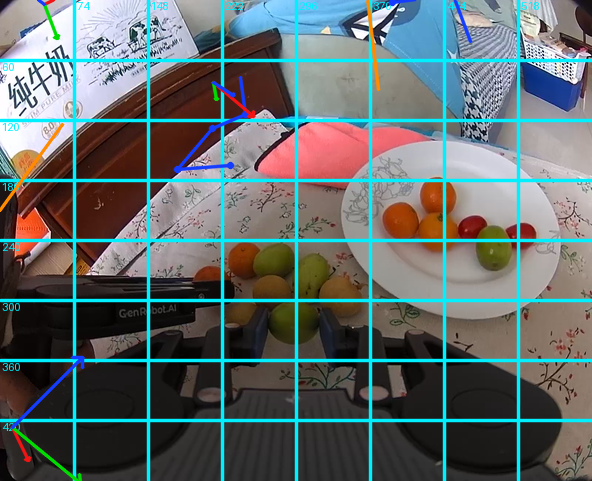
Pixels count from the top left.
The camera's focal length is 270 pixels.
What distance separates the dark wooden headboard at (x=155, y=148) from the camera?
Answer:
34.1 centimetres
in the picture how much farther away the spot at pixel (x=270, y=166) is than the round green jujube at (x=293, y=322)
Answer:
19.2 centimetres
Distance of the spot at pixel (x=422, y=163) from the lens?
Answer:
25.5 centimetres
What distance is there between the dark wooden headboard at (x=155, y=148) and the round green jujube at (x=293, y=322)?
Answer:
33.8 centimetres
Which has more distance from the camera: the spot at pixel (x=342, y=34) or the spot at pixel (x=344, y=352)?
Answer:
the spot at pixel (x=342, y=34)
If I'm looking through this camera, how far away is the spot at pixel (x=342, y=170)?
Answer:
28.3 centimetres
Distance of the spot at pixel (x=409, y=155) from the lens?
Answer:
26.2 centimetres
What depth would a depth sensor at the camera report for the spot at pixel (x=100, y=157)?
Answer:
28.6 centimetres
